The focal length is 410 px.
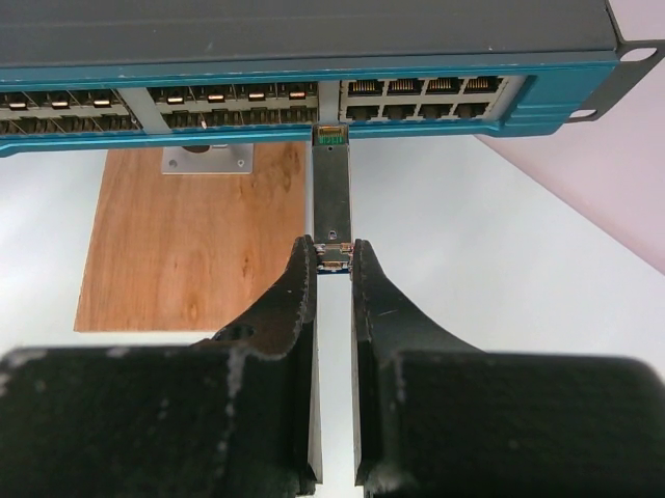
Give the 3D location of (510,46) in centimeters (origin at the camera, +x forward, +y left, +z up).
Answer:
(13.1, -5.6, 6.7)

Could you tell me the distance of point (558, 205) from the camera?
472mm

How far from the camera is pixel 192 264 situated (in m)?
0.412

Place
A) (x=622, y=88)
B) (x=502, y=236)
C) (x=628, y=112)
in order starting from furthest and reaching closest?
(x=502, y=236) > (x=628, y=112) > (x=622, y=88)

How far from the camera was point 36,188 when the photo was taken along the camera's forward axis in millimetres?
440

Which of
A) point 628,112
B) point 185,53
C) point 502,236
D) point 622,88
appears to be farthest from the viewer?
point 502,236

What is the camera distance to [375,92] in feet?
0.477

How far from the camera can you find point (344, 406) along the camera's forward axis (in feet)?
1.253

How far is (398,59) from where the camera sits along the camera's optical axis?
12.9 cm

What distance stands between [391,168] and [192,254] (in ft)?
0.788

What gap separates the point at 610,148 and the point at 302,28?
0.389 meters

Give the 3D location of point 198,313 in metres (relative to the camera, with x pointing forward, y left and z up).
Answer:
(0.396, 0.135, -0.061)

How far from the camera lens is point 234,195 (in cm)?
43.9

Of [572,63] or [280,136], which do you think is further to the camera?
[280,136]

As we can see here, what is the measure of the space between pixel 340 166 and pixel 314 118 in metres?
0.026

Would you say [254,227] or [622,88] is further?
[254,227]

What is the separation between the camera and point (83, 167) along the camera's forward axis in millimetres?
451

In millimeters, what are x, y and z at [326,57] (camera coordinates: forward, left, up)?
(128, 3, 62)

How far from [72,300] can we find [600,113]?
1.487 ft

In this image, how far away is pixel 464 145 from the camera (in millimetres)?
491

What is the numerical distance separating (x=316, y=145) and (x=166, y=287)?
0.313 m

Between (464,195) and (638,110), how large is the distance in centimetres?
17.5
